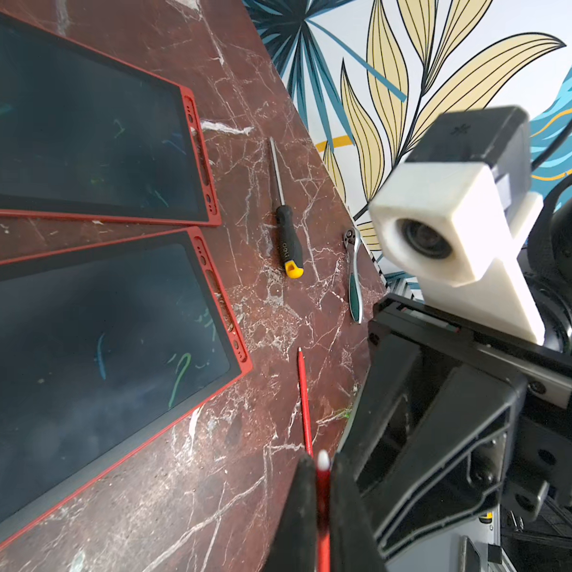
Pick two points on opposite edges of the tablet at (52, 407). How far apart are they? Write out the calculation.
Actual size ~ 14.6 cm
Endpoints: (26, 257), (68, 498)
Size in pixels = sqrt((68 - 26)**2 + (498 - 257)**2) = 245 px
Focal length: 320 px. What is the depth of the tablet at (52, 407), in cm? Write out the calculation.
Distance from the camera = focal length * actual size / size in pixels = 320 * 14.6 / 245 = 19.1 cm
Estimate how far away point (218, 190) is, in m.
0.349
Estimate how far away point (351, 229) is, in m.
0.521
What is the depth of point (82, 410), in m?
0.212
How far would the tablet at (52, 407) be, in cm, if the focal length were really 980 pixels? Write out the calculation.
Distance from the camera = focal length * actual size / size in pixels = 980 * 14.6 / 245 = 58.4 cm
